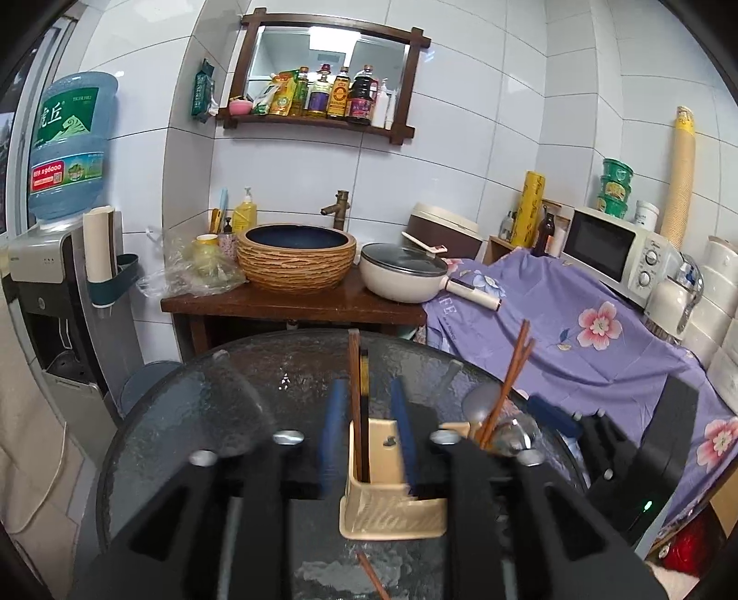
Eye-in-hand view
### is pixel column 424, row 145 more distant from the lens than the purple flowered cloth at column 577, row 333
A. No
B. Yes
B. Yes

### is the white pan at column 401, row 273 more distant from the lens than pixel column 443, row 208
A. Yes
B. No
B. No

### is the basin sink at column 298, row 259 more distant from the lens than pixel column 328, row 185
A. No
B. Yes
A. No

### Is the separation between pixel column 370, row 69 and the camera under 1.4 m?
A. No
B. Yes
B. Yes

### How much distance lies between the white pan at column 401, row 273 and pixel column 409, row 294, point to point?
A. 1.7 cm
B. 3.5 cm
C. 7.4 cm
C. 7.4 cm

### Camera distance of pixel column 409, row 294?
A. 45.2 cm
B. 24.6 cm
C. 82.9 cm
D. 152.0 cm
C. 82.9 cm

